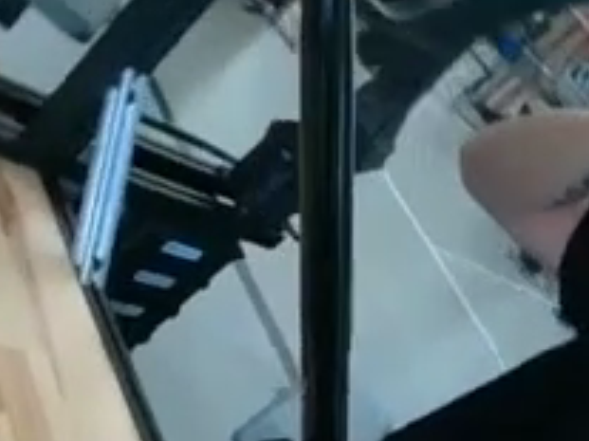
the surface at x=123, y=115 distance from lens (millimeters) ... 641
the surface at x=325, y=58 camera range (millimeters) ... 98
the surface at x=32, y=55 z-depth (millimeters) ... 768
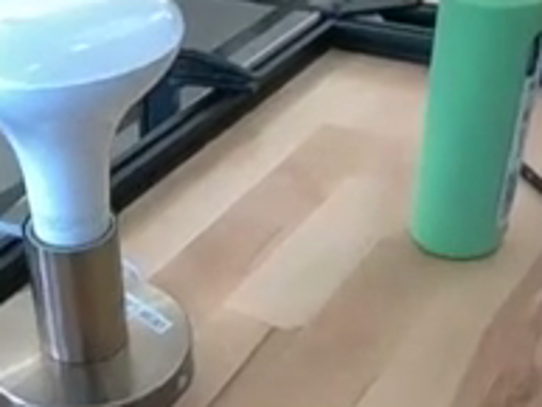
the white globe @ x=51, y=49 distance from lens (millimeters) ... 303
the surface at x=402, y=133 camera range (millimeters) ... 613
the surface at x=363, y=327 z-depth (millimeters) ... 443
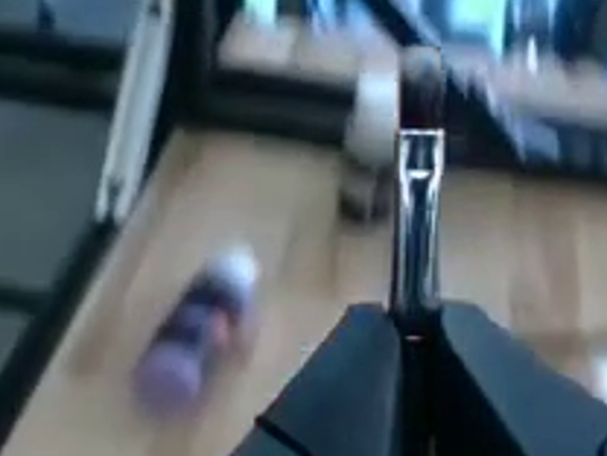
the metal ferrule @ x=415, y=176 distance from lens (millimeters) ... 103
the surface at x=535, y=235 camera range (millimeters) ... 599
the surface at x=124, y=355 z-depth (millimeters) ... 490
